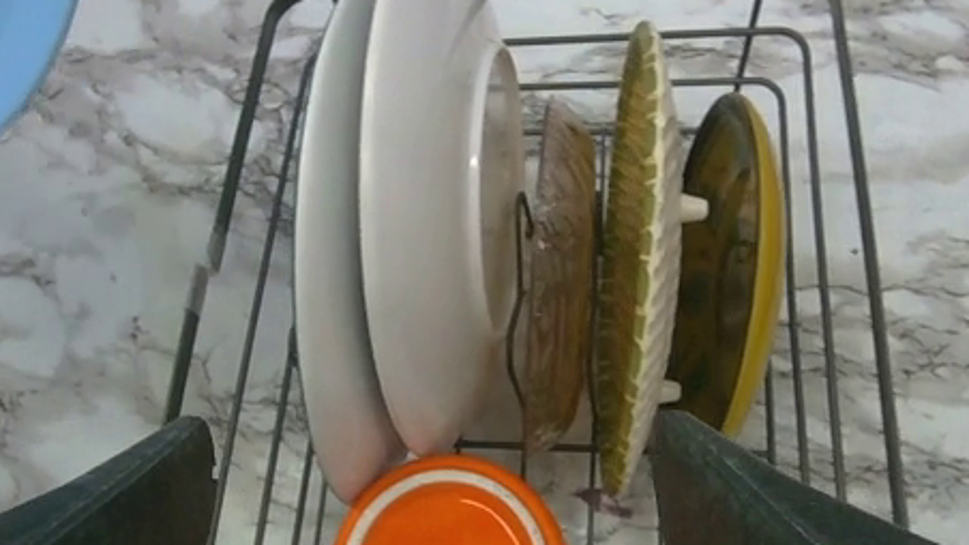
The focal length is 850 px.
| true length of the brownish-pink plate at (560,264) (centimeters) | 13 |
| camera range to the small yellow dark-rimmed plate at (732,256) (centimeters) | 28 |
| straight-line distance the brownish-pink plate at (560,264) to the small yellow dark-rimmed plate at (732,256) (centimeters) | 6 |
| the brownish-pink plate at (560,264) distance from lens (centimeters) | 29 |
